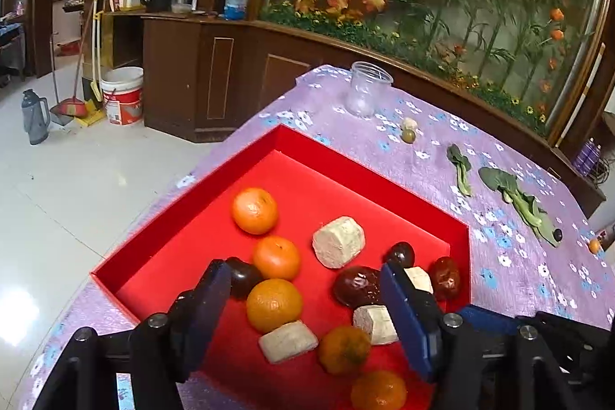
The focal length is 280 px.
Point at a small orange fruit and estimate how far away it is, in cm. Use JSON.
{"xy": [255, 211], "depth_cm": 19.9}
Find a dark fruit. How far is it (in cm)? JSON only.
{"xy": [355, 286], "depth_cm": 17.6}
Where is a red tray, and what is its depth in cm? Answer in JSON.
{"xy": [315, 185], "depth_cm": 28.4}
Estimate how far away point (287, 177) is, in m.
0.280
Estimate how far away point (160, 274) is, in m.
0.165
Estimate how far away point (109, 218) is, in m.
1.017
